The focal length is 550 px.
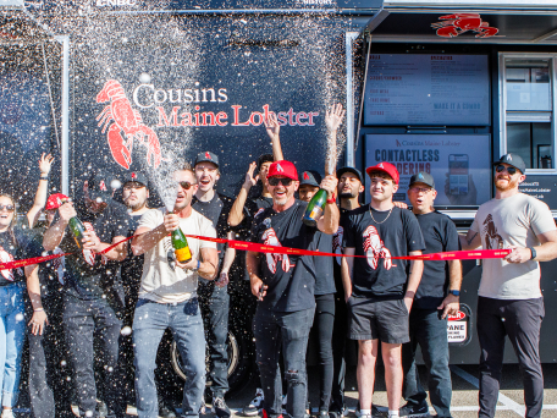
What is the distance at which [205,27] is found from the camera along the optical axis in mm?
4318

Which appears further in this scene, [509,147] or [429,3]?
[509,147]

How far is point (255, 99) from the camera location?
4359mm

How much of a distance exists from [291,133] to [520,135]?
2.06m

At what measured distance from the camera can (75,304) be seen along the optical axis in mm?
3742

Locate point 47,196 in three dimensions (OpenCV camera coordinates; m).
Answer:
(-1.79, -0.10, 4.10)

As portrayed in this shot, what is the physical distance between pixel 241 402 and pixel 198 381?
953 mm

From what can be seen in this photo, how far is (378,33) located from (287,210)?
5.95 ft

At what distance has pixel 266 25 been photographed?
4376mm

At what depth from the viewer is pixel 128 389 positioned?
439cm

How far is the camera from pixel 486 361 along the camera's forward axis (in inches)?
163

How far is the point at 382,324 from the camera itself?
3.96 meters

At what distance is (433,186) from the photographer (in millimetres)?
4287

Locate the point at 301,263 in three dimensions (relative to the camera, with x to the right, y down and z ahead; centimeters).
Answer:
(15, 37, 381)

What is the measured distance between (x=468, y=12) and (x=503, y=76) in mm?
936

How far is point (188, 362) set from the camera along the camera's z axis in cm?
383

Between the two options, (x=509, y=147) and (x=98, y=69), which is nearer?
(x=98, y=69)

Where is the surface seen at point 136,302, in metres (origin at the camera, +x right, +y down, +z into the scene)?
(-1.10, 0.72, 4.15)

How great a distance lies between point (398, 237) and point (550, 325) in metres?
1.62

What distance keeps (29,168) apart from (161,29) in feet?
4.95
